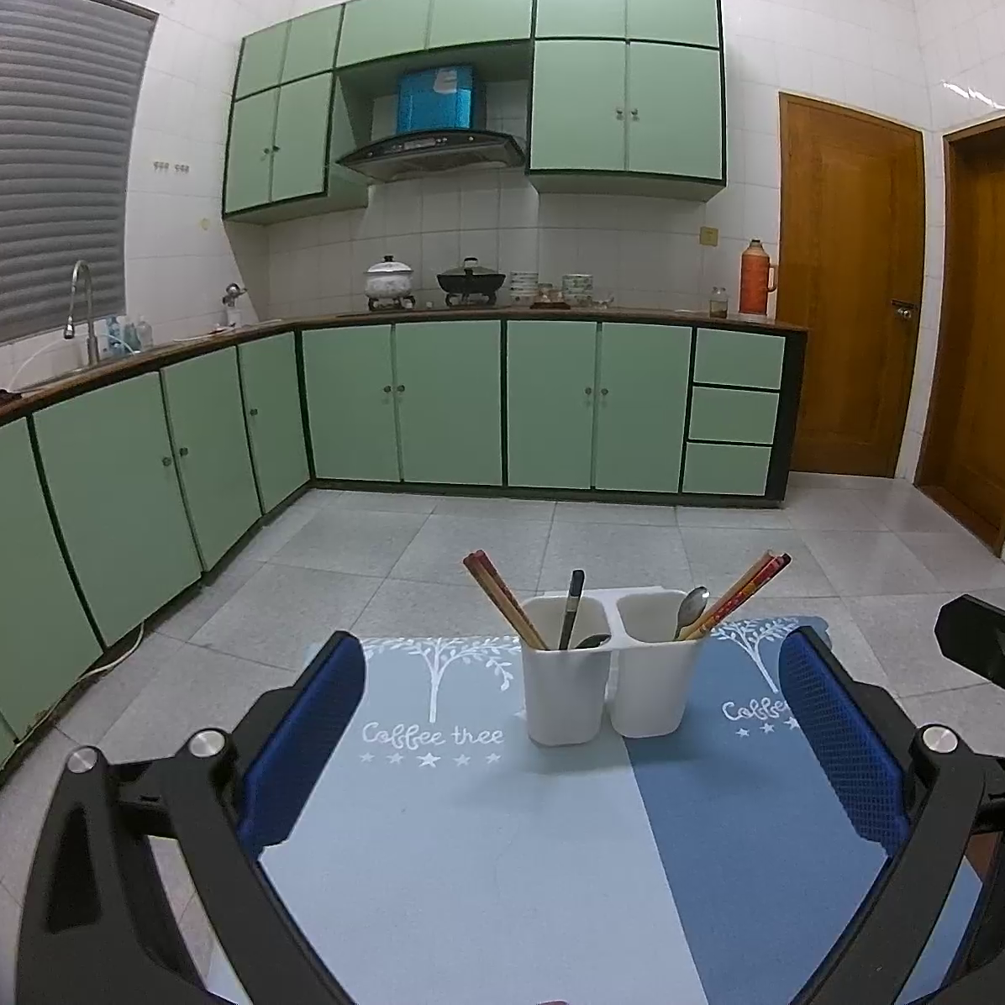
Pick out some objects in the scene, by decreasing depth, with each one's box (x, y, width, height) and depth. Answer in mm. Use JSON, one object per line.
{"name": "brown wooden door", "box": [776, 95, 148, 381], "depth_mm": 2150}
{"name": "white pot", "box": [365, 255, 48, 43], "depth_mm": 2054}
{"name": "orange thermos", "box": [739, 239, 37, 76], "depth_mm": 1895}
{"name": "black range hood", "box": [338, 129, 187, 53], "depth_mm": 1749}
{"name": "metal spoon", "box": [671, 586, 39, 54], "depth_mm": 421}
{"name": "white utensil holder", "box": [608, 589, 98, 149], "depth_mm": 386}
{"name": "white utensil holder", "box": [521, 595, 91, 151], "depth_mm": 385}
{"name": "wooden chopsticks", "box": [679, 551, 113, 89], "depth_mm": 330}
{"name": "wooden chopsticks", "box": [463, 550, 86, 100], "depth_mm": 315}

